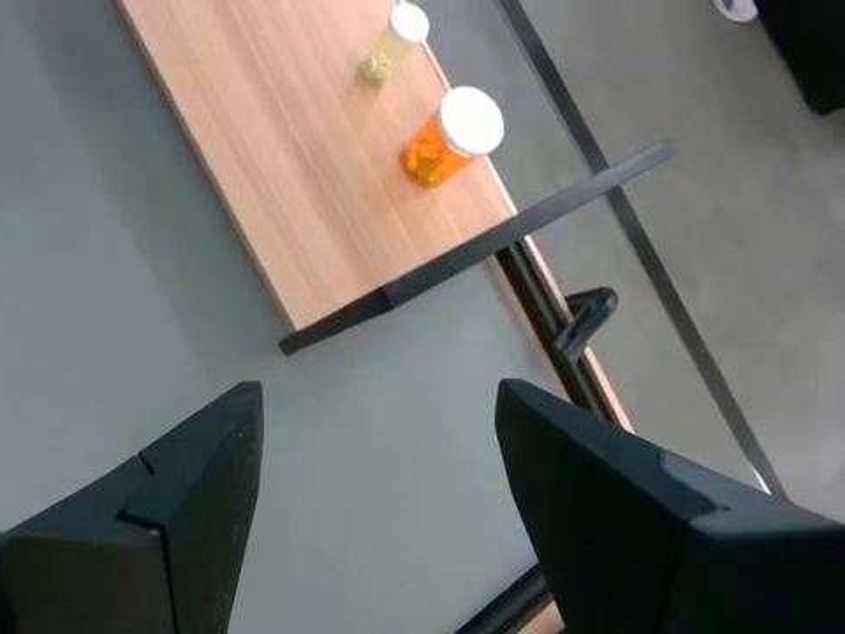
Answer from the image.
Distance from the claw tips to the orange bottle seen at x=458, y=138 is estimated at 28.0cm.
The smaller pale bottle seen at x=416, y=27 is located 32.4cm from the end effector's fingertips.
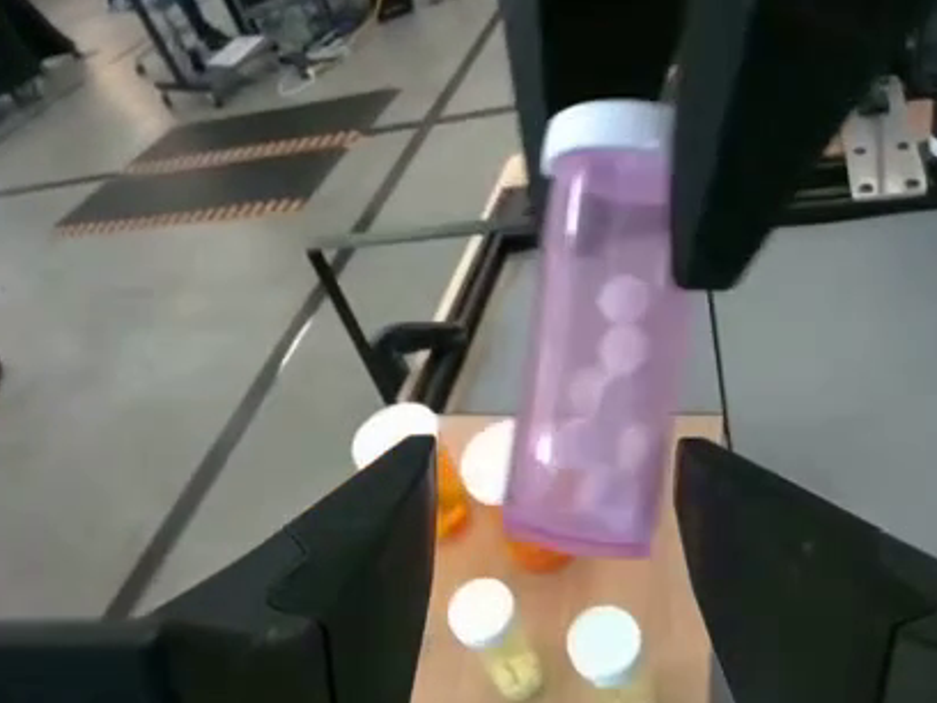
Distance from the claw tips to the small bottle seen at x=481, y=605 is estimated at 19.7cm.
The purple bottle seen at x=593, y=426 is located 1.2cm from the end effector's fingertips.
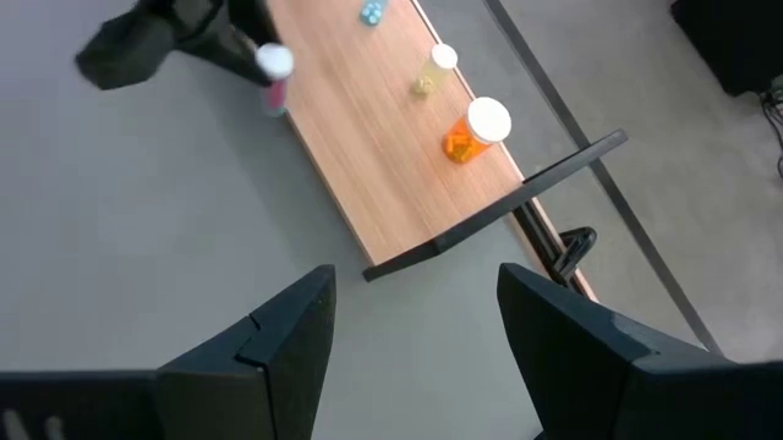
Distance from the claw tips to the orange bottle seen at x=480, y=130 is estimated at 28.0cm.
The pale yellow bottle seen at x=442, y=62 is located 31.4cm from the end effector's fingertips.
